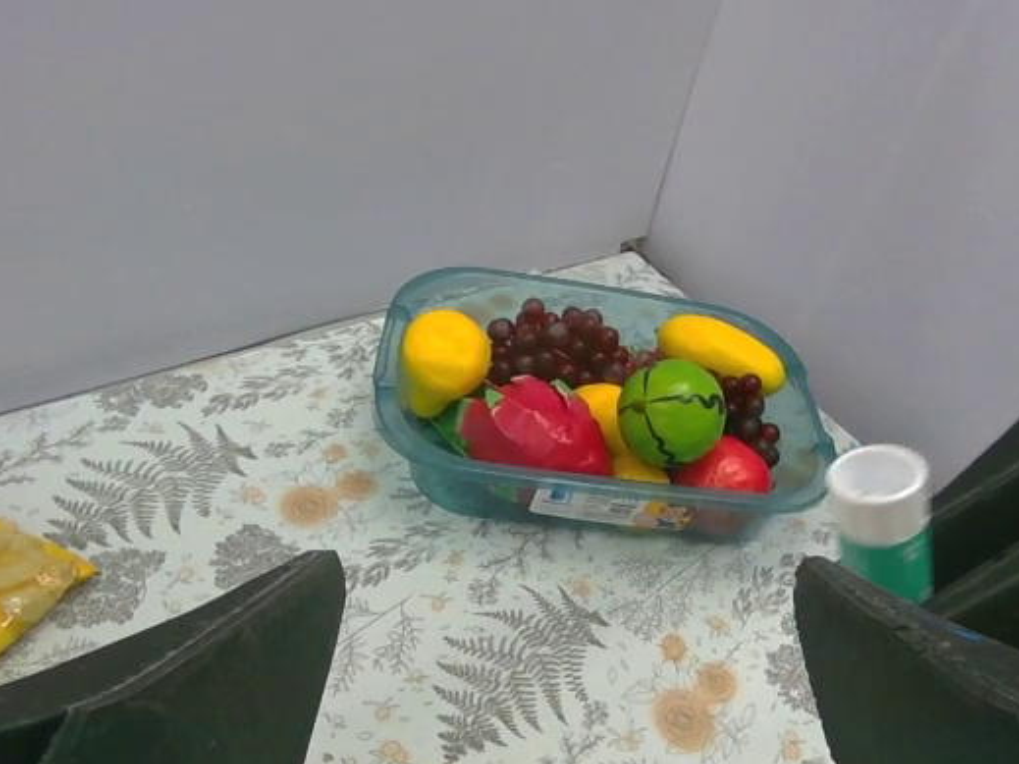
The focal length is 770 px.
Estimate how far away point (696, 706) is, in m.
0.537
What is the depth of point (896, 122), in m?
0.687
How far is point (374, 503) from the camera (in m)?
0.593
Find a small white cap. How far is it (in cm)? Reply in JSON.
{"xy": [878, 482], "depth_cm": 16.1}
